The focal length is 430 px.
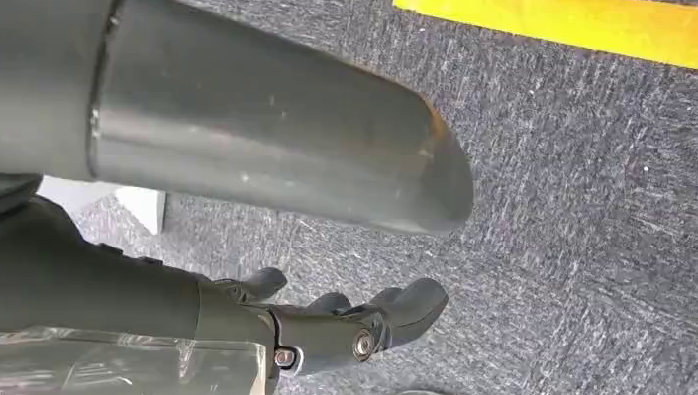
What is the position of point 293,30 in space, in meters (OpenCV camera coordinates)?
(-0.112, -0.336, 0.848)

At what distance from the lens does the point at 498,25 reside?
616 millimetres

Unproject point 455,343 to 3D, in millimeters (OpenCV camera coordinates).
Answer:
(182, 249, 744)

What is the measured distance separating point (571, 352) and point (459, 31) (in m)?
0.502

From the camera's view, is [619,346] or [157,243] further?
[157,243]

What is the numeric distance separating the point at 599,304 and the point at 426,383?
1.117 feet

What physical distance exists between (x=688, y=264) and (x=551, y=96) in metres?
0.264

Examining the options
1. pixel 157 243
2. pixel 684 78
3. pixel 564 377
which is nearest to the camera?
pixel 684 78

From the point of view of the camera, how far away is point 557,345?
64.3 cm

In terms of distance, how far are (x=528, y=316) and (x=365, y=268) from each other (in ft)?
0.986

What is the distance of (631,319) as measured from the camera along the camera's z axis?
581 millimetres

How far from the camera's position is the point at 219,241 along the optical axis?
113.4 centimetres

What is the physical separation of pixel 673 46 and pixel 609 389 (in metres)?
0.456

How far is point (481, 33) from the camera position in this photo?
0.631 metres

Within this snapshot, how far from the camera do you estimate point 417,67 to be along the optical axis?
70.2 centimetres

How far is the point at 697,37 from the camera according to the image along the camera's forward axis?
1.612 ft

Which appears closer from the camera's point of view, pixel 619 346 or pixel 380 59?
pixel 619 346

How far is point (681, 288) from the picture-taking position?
0.542 meters

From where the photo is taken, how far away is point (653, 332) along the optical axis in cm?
56.8

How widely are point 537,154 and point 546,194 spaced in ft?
0.189

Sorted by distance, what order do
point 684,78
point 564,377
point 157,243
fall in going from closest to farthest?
point 684,78, point 564,377, point 157,243

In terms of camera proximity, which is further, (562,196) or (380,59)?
(380,59)

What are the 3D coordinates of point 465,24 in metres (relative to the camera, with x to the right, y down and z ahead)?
(0.174, -0.260, 0.643)
